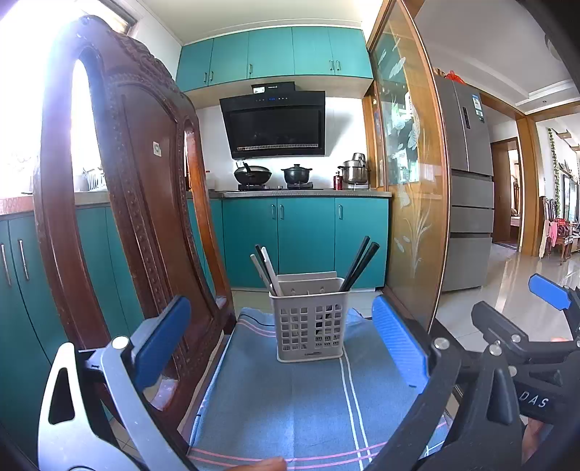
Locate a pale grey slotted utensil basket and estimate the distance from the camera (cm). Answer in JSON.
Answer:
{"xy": [310, 323], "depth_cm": 39.2}

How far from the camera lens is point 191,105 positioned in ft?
1.495

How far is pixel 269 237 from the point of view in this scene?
1.693 m

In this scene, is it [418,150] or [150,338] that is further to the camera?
[418,150]

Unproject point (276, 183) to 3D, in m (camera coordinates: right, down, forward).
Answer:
(-0.033, -0.495, 2.081)

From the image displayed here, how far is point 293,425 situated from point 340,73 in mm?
2156

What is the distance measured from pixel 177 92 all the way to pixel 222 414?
2.062 feet

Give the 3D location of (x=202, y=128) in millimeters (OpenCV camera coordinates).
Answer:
(-836, -1153, 2105)

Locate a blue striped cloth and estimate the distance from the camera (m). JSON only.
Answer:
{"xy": [290, 391], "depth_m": 0.323}

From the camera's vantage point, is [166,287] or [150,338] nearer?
[150,338]

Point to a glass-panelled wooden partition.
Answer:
(410, 203)

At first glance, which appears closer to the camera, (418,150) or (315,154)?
(418,150)

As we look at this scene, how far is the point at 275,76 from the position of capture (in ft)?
5.150

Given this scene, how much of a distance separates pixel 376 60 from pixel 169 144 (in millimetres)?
2029

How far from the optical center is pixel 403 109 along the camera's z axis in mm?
1164

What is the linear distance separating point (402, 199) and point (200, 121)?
6.920ft

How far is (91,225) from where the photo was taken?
1.702ft

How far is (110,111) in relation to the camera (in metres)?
0.187

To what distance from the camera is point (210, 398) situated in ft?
0.954

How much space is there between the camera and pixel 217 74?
158.2cm
